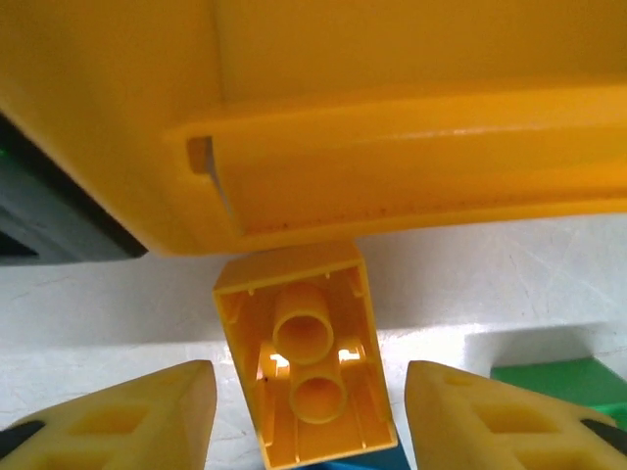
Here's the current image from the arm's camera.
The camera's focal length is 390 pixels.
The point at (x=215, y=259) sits 100 mm from the camera.
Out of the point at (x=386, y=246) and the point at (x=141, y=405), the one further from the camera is the point at (x=386, y=246).
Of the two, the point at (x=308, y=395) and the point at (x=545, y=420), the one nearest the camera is the point at (x=545, y=420).
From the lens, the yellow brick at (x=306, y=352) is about 82 mm away.
